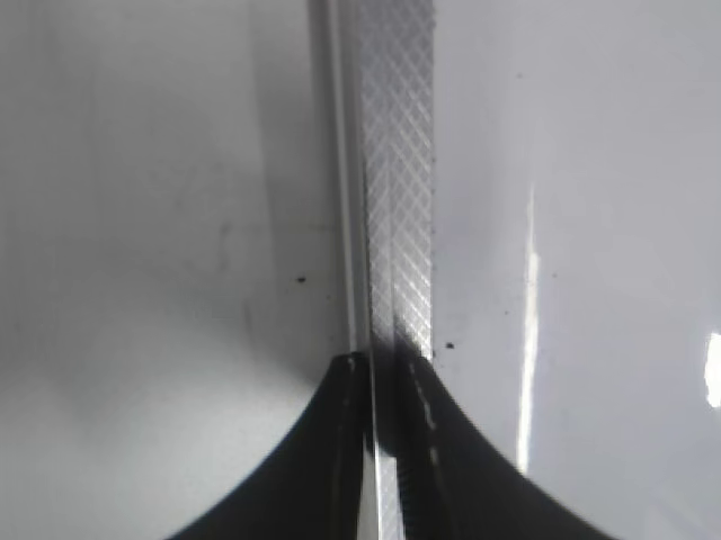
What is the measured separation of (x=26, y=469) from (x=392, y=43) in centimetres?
11.3

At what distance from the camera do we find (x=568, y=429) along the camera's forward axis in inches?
5.95

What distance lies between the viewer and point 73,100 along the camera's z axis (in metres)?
0.10

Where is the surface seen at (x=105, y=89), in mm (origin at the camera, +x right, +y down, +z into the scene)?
(-44, -28, 97)

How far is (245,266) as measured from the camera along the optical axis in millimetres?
116

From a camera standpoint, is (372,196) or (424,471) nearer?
(424,471)

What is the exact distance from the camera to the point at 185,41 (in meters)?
0.10

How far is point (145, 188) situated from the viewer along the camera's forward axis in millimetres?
105

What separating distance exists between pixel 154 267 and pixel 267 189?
0.03 m

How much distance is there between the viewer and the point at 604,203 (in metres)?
0.13

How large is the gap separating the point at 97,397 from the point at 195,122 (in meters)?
0.06

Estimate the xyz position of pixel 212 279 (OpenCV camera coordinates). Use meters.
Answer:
(-0.031, 0.006, 0.115)

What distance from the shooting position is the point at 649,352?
6.03 inches

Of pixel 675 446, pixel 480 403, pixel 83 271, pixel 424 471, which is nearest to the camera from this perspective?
pixel 424 471

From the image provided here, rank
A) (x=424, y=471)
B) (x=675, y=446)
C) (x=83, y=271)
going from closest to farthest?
(x=424, y=471), (x=83, y=271), (x=675, y=446)

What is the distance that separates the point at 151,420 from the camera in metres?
0.12

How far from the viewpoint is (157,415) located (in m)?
0.12

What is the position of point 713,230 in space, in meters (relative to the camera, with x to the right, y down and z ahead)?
(0.092, -0.006, 0.146)

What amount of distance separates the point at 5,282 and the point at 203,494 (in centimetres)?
6.4

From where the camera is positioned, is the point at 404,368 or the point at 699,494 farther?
the point at 699,494

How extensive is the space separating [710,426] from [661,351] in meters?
0.04

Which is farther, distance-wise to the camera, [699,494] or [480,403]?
[699,494]

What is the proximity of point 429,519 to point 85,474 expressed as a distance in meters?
0.08
